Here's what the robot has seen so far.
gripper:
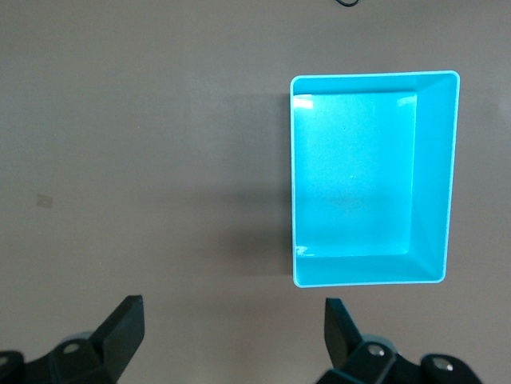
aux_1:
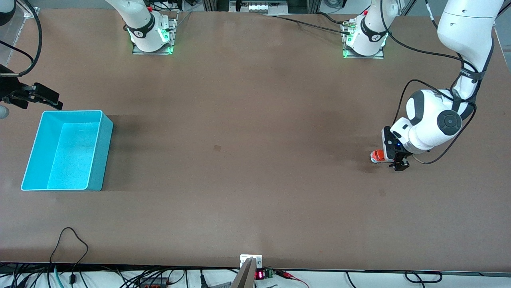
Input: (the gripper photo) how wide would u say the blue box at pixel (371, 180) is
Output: 9.8 inches
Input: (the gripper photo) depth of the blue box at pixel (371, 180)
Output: 21.8 inches
